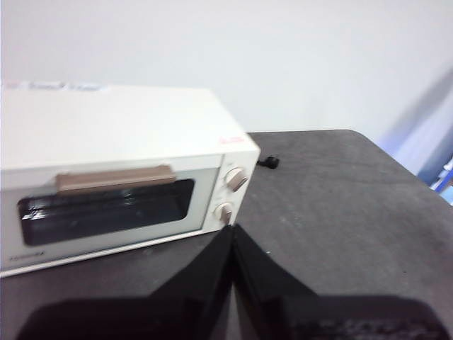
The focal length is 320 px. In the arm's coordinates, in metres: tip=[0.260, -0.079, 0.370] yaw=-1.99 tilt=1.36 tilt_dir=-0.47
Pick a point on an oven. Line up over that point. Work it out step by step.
Oven: at (121, 184)
Spot straight below the gripper: below the picture
Error right in the picture ≈ -0.099 m
Error up in the picture ≈ 0.225 m
Picture right, in the arm's axes = (cos(yaw), sin(yaw)) = (cos(-1.99), sin(-1.99)) = (-0.407, -0.913)
Picture up, in the arm's axes = (-sin(yaw), cos(yaw)) = (0.913, -0.407)
Move = error right × picture right + error up × picture up = -0.099 × (-0.407, -0.913) + 0.225 × (0.913, -0.407) = (0.246, -0.001) m
New position = tip + move = (0.260, -0.079) + (0.246, -0.001) = (0.506, -0.080) m
Length of the move = √(0.246² + (-0.001)²) = 0.246 m
Lined up already (within 0.02 m)? 0.246 ≥ 0.02, so no
